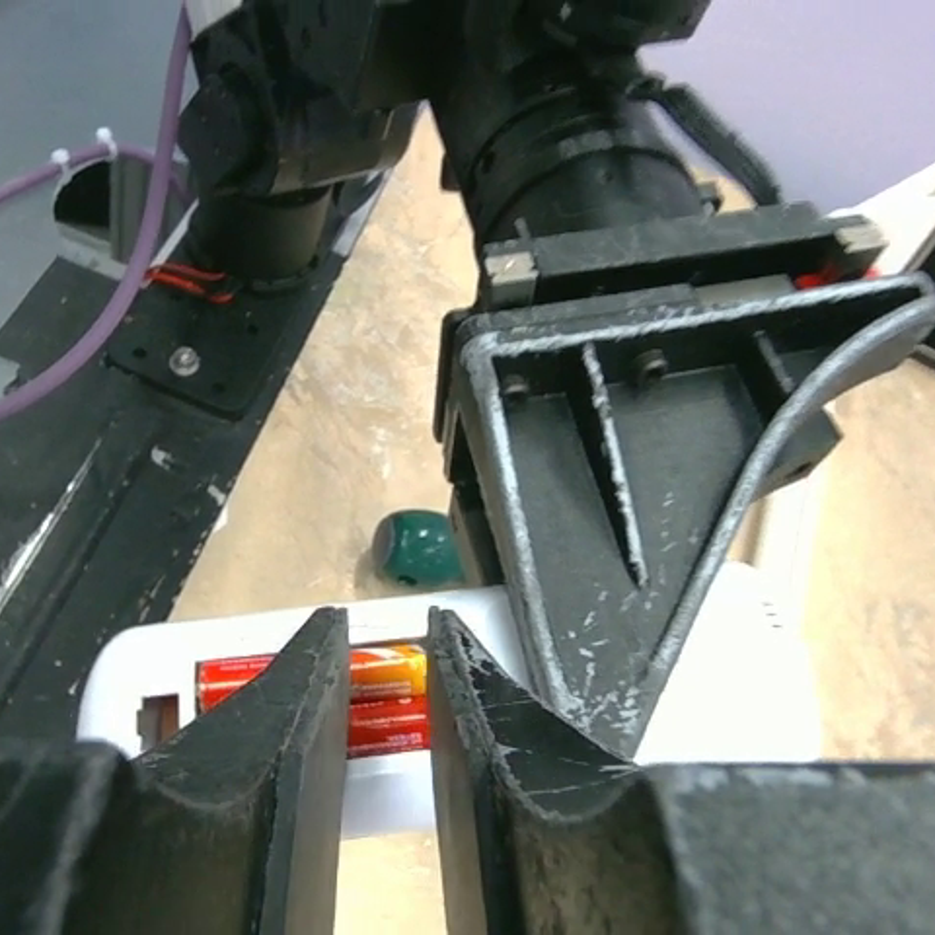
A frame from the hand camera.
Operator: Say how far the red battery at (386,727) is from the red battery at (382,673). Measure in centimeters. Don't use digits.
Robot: one centimetre
